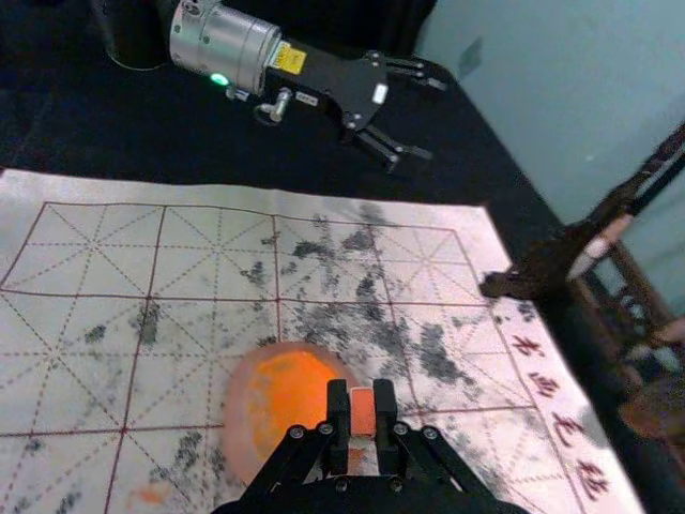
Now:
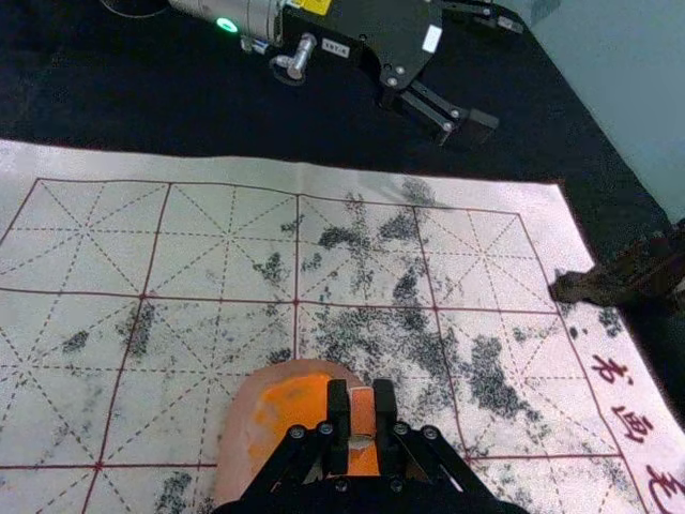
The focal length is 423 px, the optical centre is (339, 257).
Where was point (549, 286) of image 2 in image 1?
[479, 285]
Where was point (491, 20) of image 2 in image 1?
[423, 81]
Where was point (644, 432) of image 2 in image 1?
[553, 390]
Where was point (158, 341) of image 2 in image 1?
[165, 332]
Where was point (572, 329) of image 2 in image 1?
[497, 317]
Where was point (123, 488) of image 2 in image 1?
[147, 446]
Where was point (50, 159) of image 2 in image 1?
[56, 185]
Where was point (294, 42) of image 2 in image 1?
[274, 93]
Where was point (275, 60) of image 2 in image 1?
[260, 107]
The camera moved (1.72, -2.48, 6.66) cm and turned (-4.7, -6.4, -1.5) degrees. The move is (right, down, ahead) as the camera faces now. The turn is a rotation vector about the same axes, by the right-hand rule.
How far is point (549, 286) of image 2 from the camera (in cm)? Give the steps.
In image 1: (479, 285)
Lens distortion: small
With the camera's turn undone = (479, 285) rotated by (4.7, 6.4, 1.5) degrees = (533, 255)
Parallax in y = 255 - 286 = -31 px
Pixels from centre = 255 - 257 = -2 px
Depth = (focal length · move down - pixels from centre · move ahead) / parallax = (423 · (-2.48) - (-2) · 6.66) / (-31) = (-1049.04 - (-13.32)) / (-31) = -1035.72 / (-31) = 33.4 cm
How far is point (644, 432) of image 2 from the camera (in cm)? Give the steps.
In image 1: (553, 390)
Lens distortion: small
With the camera's turn undone = (553, 390) rotated by (4.7, 6.4, 1.5) degrees = (607, 366)
Parallax in y = 366 - 432 = -66 px
Pixels from centre = 366 - 257 = 109 px
Depth = (focal length · move down - pixels from centre · move ahead) / parallax = (423 · (-2.48) - 109 · 6.66) / (-66) = (-1049.04 - 725.94) / (-66) = -1774.98 / (-66) = 26.9 cm
